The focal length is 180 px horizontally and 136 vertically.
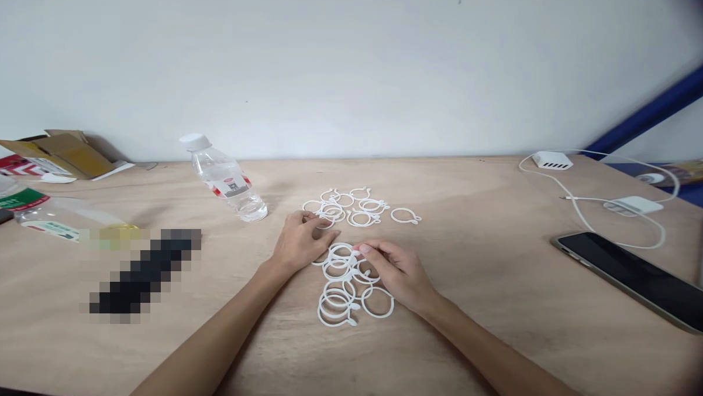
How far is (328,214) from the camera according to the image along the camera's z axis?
0.371 meters

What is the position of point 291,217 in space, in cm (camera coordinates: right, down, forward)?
(-10.9, 4.6, 31.2)

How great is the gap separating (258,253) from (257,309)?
11.5 cm

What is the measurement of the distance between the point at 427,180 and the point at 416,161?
0.113 m

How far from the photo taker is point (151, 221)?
34.6cm

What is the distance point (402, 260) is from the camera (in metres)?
0.235

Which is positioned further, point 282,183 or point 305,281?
point 282,183

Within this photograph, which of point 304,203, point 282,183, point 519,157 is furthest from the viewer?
point 519,157

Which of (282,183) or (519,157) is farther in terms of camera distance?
(519,157)

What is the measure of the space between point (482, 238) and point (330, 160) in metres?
0.429

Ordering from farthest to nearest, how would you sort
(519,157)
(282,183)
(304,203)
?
(519,157)
(282,183)
(304,203)

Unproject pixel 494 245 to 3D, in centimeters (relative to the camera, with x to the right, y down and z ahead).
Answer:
(23.4, 10.3, 34.3)

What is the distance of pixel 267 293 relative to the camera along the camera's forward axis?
220 millimetres

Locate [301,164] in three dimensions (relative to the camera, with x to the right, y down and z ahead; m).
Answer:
(-0.152, -0.137, 0.533)

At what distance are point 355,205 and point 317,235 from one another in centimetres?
11.6

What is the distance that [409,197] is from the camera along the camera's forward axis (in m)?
0.423

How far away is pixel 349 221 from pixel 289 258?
0.151 metres

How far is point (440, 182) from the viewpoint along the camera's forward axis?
469 millimetres

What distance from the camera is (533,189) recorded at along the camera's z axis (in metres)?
0.469

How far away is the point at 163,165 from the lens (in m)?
0.539

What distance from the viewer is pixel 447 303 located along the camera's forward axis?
8.99 inches

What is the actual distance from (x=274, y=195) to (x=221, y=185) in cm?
16.8
